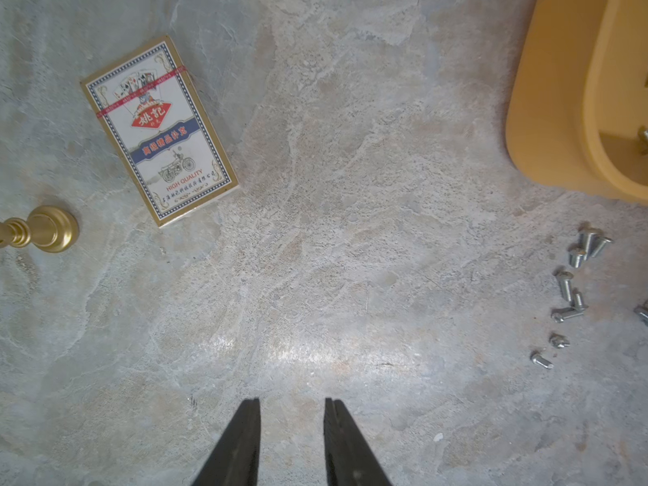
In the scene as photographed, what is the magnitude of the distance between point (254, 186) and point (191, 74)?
0.246 feet

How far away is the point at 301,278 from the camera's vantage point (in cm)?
19.8

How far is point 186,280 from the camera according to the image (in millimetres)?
184

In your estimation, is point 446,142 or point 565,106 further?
point 446,142

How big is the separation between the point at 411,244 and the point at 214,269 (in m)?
0.144

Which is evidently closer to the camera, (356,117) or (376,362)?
(356,117)

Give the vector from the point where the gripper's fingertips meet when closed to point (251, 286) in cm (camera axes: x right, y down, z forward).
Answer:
(-4.4, -2.4, 9.9)

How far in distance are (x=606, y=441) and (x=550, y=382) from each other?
85 mm

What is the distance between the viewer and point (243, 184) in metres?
0.182

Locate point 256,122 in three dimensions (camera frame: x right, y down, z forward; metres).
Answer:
(-0.046, -0.074, 0.178)

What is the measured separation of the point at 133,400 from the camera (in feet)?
0.622

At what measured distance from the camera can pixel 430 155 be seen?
0.200 meters

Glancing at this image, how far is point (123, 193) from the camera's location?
17.0cm

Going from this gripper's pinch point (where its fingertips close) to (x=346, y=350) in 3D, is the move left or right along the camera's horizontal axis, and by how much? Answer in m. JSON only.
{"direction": "right", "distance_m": 0.026}

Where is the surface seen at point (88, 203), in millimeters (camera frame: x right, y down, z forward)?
(-157, -25, 167)

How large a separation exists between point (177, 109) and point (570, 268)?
0.982ft

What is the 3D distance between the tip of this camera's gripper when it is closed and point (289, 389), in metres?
0.129

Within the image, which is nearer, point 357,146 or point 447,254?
point 357,146

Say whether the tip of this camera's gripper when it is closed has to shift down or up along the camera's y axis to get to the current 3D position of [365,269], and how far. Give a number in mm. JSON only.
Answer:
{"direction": "up", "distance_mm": 35}

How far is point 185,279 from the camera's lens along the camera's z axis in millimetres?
184

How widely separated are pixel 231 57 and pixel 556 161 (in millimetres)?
201

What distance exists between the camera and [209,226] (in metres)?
0.182

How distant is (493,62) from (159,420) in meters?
0.340

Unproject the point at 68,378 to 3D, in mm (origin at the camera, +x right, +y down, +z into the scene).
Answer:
(-189, 93, 180)

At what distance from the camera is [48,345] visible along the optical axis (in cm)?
17.4
